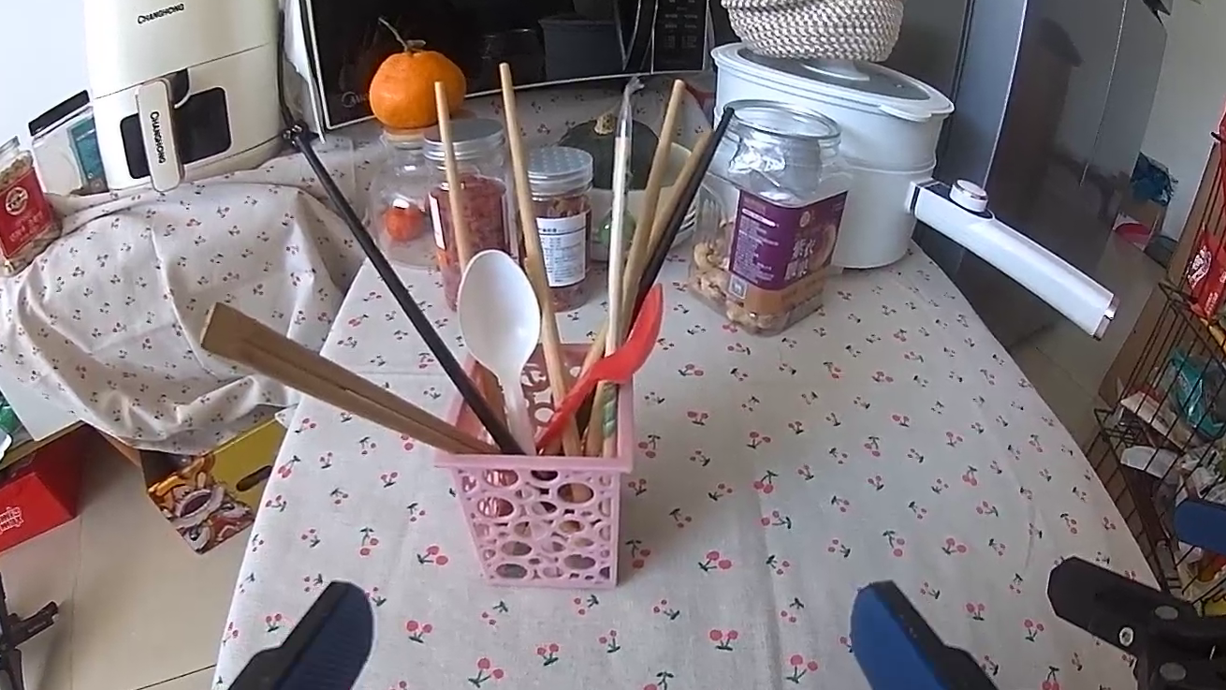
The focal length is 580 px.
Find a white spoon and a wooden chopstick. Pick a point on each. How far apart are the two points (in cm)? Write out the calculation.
White spoon: at (496, 300), depth ≈ 24.2 cm
Wooden chopstick: at (231, 334), depth ≈ 11.4 cm
Gap across the image ≈ 5.2 cm
Depth gap = 24.2 - 11.4 = 12.8 cm
Total distance = sqrt(gap across the image^2 + depth gap^2) = sqrt(5.2^2 + 12.8^2) = 13.8 cm
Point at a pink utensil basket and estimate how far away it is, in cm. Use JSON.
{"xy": [543, 516], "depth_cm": 24.1}
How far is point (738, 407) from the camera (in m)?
0.378
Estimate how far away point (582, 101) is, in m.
0.611
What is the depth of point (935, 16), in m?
0.451
